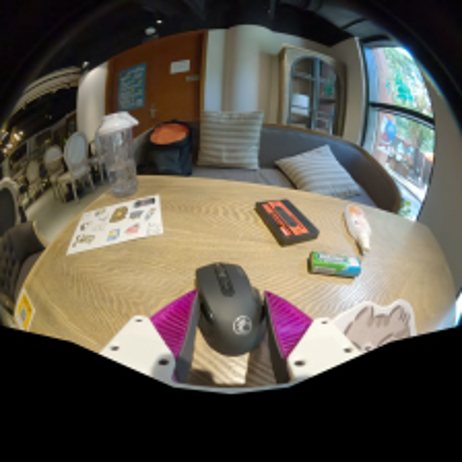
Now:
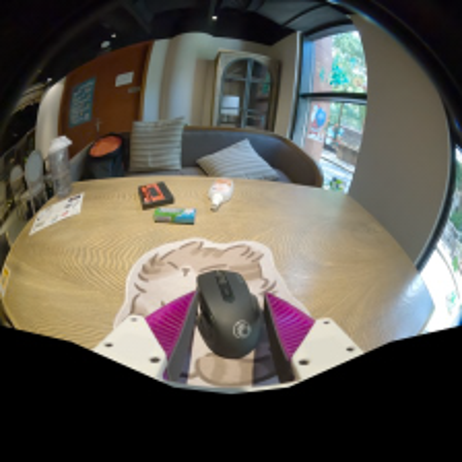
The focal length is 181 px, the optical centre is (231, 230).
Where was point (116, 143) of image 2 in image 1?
[182, 132]
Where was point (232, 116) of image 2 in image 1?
[302, 116]
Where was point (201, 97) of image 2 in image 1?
[267, 93]
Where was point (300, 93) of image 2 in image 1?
[369, 101]
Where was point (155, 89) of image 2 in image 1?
[217, 80]
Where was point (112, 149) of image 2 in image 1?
[178, 138]
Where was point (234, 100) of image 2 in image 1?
[303, 99]
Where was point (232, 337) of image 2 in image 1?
moved
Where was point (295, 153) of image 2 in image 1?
[374, 168]
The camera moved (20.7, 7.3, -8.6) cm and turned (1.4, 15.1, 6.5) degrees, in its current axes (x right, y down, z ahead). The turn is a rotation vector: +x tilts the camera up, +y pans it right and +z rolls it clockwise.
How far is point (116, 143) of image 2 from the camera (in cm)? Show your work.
Match in image 1: (182, 132)
Lens distortion: too large to triangulate
Depth: about 108.2 cm
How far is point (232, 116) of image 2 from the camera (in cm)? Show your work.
Match in image 1: (302, 116)
Lens distortion: too large to triangulate
Depth: about 201.3 cm
